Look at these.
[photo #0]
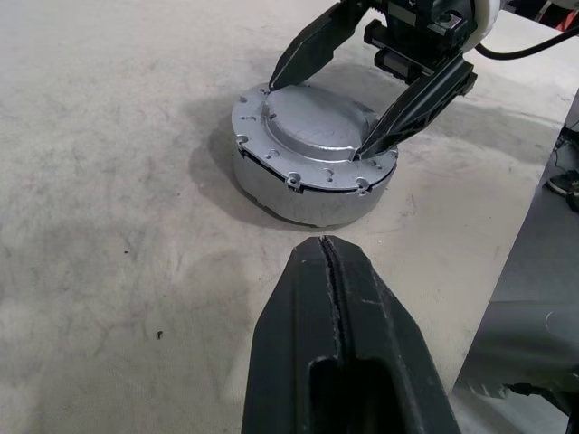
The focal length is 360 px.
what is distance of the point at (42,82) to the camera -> 24.6 cm
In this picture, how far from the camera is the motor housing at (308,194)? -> 17.4 cm
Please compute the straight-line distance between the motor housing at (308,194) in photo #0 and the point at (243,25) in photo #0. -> 25.5 cm
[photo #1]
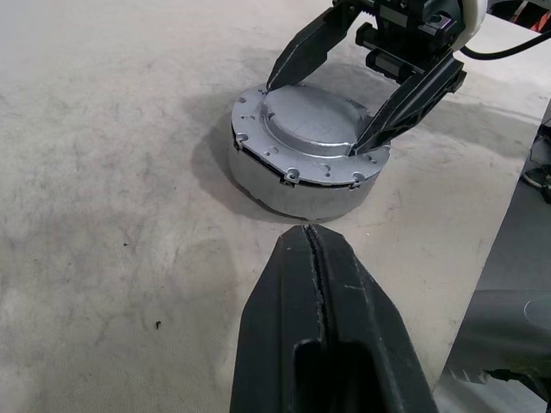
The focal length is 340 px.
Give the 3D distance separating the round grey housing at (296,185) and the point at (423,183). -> 10.9 cm
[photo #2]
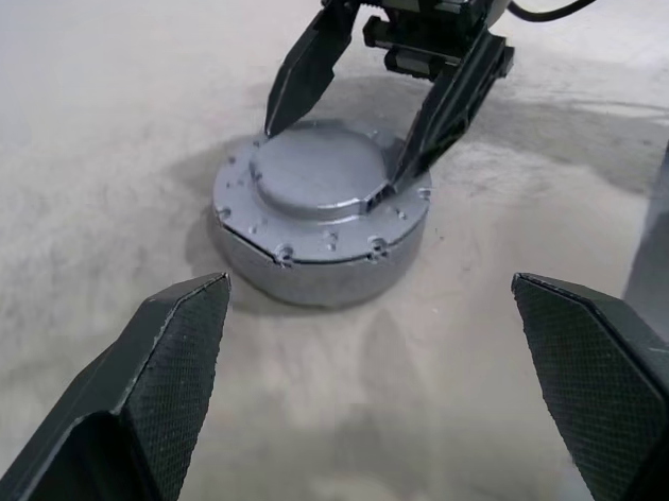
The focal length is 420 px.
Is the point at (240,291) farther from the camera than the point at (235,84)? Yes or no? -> no
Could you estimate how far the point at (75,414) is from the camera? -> 5.6 cm
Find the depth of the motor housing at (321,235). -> 16.4 cm
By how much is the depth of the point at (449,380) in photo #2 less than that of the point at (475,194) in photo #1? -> 8.0 cm
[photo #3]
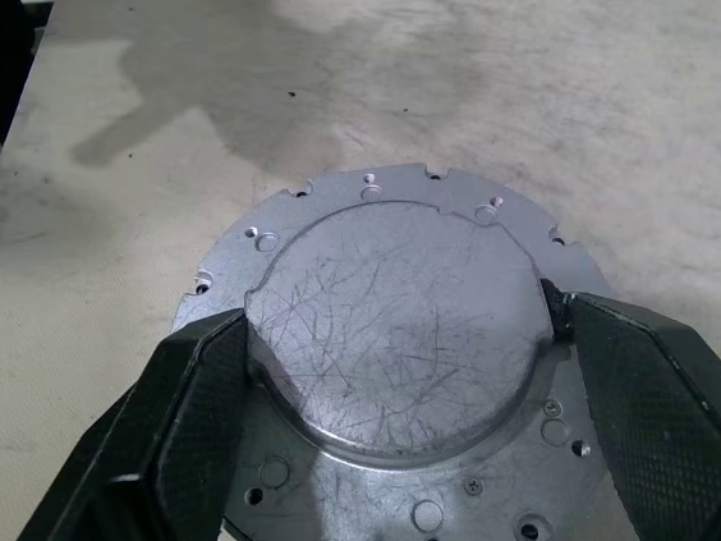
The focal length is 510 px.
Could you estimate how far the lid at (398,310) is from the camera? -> 9.8 cm
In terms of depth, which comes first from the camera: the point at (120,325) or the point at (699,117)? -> the point at (120,325)
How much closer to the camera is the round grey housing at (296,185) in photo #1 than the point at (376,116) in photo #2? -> 11.5 cm
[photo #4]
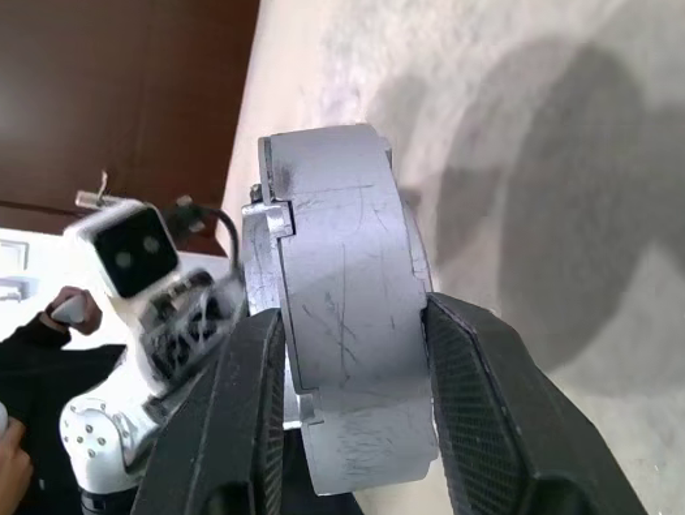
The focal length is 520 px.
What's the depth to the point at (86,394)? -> 32.8 cm
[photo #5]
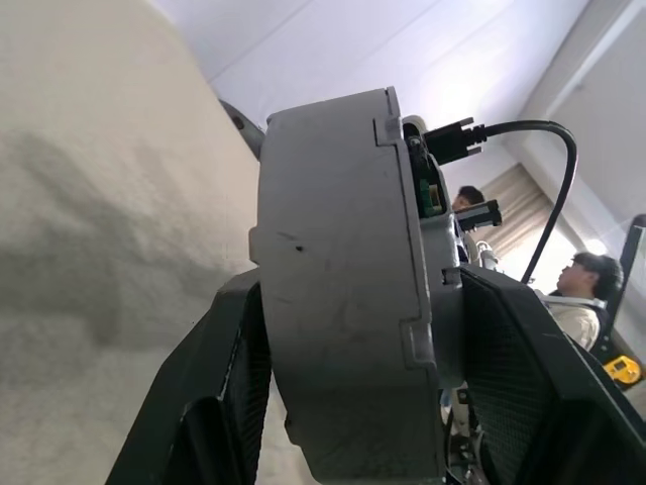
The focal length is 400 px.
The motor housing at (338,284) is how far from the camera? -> 7.4 cm
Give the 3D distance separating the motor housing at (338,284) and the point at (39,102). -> 28.3 cm
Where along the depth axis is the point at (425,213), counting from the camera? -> 9.3 cm
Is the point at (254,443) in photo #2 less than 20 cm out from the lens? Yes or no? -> yes
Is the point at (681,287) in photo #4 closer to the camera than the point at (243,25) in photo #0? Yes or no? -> yes
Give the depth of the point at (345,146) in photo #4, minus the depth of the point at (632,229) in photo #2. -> -9.1 cm
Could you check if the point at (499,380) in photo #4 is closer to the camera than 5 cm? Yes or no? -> no
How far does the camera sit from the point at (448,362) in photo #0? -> 15.6 cm
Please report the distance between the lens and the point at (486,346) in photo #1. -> 39.0 cm
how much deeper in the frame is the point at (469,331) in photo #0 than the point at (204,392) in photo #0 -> 3.3 cm
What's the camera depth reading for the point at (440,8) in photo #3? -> 23.6 cm
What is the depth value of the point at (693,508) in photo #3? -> 6.2 cm
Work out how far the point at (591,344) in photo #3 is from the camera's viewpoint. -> 9.1 cm
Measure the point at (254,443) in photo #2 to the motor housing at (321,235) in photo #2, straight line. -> 7.7 cm
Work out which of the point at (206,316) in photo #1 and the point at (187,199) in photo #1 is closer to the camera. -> the point at (206,316) in photo #1
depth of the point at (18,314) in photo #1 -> 14.0 cm
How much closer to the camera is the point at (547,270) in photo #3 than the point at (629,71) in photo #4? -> 4.2 cm
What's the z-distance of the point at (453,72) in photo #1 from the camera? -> 18.0 cm
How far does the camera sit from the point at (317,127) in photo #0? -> 18.8 cm
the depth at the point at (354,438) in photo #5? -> 8.1 cm
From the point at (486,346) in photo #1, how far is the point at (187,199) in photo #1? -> 39.1 cm
